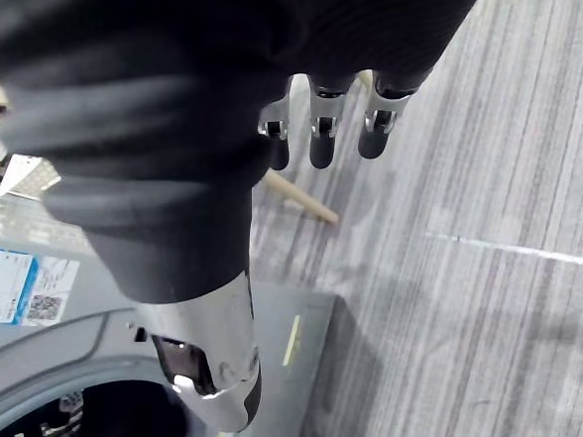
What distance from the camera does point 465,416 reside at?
1.591 feet

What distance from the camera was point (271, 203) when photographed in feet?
2.954

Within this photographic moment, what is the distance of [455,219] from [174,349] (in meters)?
0.624

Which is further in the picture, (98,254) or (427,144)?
(427,144)

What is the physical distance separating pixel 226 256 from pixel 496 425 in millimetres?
608

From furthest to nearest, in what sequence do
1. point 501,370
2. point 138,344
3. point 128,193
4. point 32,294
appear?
1. point 501,370
2. point 138,344
3. point 32,294
4. point 128,193

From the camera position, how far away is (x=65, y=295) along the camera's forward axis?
0.946 feet

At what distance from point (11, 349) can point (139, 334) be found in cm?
11.7

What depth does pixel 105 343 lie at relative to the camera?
1.053ft

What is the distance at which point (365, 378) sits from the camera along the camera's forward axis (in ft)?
1.954

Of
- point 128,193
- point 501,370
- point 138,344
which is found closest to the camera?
point 128,193

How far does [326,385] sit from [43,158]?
2.302 feet

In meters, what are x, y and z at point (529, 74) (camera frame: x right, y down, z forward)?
(0.451, -0.272, 0.582)

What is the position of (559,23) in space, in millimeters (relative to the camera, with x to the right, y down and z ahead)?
(505, -368, 573)

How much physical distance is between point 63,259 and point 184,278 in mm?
304

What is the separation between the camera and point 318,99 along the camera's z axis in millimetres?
139

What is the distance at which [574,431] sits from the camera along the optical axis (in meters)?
0.405

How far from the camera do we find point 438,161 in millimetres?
639

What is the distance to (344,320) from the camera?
25.84 inches

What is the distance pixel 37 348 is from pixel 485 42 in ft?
2.956

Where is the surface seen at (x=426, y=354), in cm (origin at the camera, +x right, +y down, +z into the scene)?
(24.8, 25.0, 54.6)

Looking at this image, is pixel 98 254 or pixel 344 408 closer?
pixel 98 254

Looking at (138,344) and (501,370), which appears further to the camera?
(501,370)
